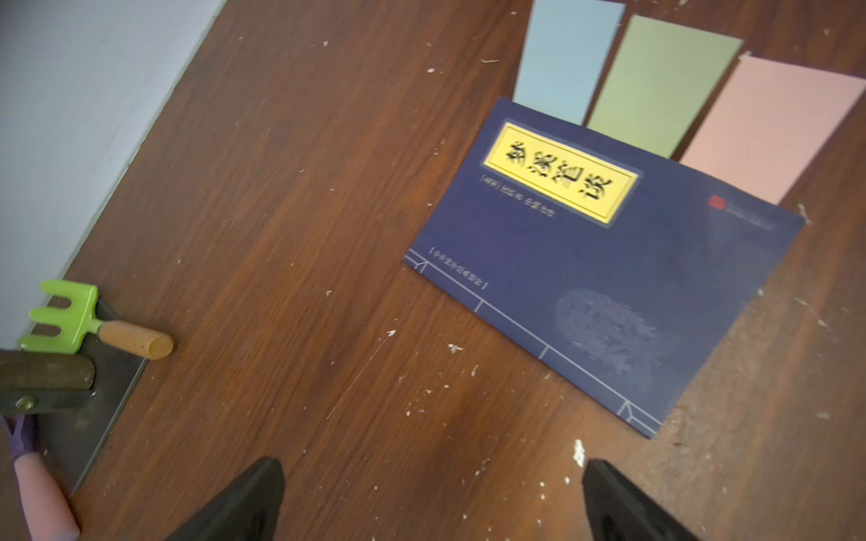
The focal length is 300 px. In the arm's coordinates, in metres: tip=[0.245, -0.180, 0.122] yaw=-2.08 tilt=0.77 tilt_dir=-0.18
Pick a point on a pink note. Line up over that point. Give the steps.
Pink note: at (780, 107)
Going straight down, the gripper lands at: (485, 409)
Error right in the picture ≈ 0.184 m
Error up in the picture ≈ 0.163 m
Picture right, in the arm's axes = (cos(yaw), sin(yaw)) = (cos(-2.08), sin(-2.08)) = (-0.487, -0.873)
Picture up, in the arm's axes = (-sin(yaw), cos(yaw)) = (0.873, -0.487)
Move = error right × picture right + error up × picture up = 0.184 × (-0.487, -0.873) + 0.163 × (0.873, -0.487) = (0.053, -0.240) m
Target = tip + move = (0.245, -0.180) + (0.053, -0.240) = (0.298, -0.420) m
Length of the move = √(0.053² + (-0.240)²) = 0.246 m
Lined up already (within 0.02 m)? 0.246 ≥ 0.02, so no
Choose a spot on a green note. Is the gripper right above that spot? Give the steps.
Green note: at (672, 61)
Going straight down, the gripper lands at: (485, 409)
Error right in the picture ≈ 0.136 m
Error up in the picture ≈ 0.209 m
Picture right, in the arm's axes = (cos(yaw), sin(yaw)) = (cos(-2.08), sin(-2.08)) = (-0.487, -0.873)
Picture up, in the arm's axes = (-sin(yaw), cos(yaw)) = (0.873, -0.487)
Move = error right × picture right + error up × picture up = 0.136 × (-0.487, -0.873) + 0.209 × (0.873, -0.487) = (0.116, -0.221) m
Target = tip + move = (0.245, -0.180) + (0.116, -0.221) = (0.361, -0.401) m
Length of the move = √(0.116² + (-0.221)²) = 0.250 m
Lined up (within 0.02 m)? 0.250 ≥ 0.02, so no
